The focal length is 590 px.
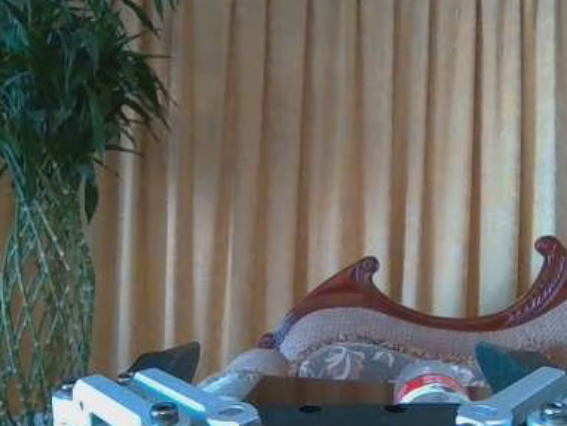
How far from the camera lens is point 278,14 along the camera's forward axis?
247.2 centimetres

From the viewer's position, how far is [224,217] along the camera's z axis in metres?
2.490

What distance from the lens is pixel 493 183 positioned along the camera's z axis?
7.552ft

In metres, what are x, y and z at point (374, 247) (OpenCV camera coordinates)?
(0.372, 0.139, 2.361)

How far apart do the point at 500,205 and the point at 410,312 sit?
0.733 m

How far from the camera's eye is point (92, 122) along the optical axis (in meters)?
1.779

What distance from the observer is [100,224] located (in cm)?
256.3

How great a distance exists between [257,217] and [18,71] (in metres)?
1.077

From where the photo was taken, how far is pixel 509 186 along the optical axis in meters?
2.276

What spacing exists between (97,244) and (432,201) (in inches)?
56.31

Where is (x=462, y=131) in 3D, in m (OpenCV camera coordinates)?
(0.725, -0.331, 2.338)

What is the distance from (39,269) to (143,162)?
815 mm

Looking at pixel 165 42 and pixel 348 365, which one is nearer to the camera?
pixel 348 365

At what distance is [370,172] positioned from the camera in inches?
94.20

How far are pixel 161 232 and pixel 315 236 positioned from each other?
65.9 centimetres

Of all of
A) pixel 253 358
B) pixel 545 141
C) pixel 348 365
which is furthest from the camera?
pixel 545 141

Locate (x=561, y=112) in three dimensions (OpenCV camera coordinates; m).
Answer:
(1.105, -0.401, 2.269)

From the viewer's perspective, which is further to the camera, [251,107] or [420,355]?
[251,107]

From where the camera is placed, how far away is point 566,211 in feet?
7.446

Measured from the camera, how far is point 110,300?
253.4 centimetres

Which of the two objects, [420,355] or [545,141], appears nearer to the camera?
[420,355]

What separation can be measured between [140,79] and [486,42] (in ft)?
4.487

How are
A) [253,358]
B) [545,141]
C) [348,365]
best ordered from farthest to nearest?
[545,141] → [253,358] → [348,365]
